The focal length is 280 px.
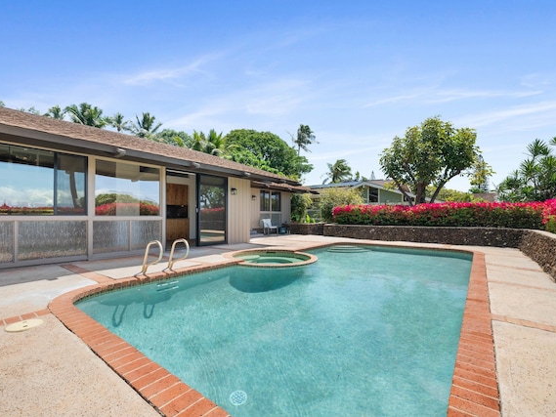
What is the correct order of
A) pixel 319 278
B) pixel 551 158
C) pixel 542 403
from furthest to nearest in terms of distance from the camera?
pixel 551 158
pixel 319 278
pixel 542 403

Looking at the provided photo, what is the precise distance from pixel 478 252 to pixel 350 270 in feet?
15.3

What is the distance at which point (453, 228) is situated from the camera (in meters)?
11.4

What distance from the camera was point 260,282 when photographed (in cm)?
576

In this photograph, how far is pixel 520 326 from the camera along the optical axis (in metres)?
3.11

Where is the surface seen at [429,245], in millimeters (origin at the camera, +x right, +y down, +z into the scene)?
(5543, 1360, 10410)

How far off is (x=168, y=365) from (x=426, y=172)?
17474 mm

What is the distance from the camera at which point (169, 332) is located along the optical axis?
341cm

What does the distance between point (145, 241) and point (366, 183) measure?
19537mm

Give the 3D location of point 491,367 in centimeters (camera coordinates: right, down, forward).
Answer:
(166, 124, 223)

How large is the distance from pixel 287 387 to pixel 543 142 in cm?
2455

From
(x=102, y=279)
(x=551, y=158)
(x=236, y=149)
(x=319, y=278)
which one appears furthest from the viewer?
(x=236, y=149)

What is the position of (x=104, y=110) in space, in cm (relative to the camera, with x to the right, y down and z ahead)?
(-1919, -1077, 3057)

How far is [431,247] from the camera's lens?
32.9ft

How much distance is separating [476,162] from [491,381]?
1874 centimetres

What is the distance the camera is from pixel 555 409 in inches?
69.5

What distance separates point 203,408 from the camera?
68.8 inches

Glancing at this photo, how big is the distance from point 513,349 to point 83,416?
341 cm

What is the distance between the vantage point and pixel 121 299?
440 cm

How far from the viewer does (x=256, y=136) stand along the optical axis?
1442 inches

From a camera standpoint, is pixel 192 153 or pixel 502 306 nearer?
pixel 502 306

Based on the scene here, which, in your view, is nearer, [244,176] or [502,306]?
[502,306]

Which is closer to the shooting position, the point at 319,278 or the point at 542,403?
the point at 542,403
